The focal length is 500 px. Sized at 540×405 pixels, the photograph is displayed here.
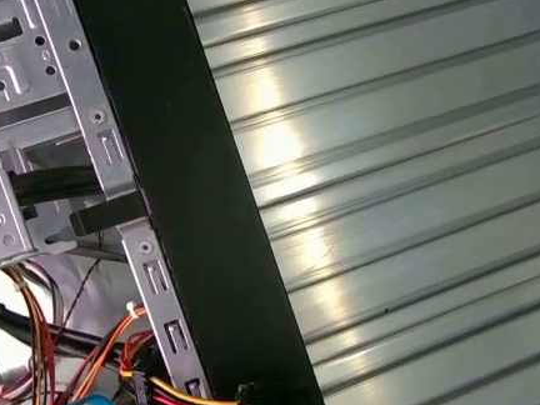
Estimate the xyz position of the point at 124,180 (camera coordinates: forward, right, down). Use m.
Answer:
(0.168, -0.050, -0.007)

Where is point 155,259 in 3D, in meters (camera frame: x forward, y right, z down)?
(0.168, -0.039, 0.020)

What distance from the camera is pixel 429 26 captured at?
38.0cm

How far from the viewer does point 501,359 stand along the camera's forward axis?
1.259 ft

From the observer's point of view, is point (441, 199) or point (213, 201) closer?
point (213, 201)

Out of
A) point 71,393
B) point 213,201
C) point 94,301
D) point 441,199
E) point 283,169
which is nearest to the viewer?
point 213,201

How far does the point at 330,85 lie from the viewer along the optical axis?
0.36m

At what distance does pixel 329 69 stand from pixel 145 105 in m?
0.22

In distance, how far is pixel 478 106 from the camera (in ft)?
1.27

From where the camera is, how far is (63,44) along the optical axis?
0.17 metres

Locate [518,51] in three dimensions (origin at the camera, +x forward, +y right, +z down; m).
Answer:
(0.394, 0.191, -0.116)

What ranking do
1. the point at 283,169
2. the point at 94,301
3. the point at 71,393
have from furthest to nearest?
the point at 283,169 → the point at 94,301 → the point at 71,393

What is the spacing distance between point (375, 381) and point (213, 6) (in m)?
0.29

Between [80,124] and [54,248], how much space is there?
0.12m

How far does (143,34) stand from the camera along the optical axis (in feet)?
0.54

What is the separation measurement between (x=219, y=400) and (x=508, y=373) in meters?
0.30

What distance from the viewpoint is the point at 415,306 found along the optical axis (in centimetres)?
37.1

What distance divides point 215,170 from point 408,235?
0.782ft

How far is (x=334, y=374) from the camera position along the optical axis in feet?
1.17

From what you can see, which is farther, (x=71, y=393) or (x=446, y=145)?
(x=446, y=145)

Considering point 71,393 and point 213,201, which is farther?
point 71,393

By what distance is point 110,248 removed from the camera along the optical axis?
31.7cm

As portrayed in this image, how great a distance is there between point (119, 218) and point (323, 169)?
21.4 centimetres
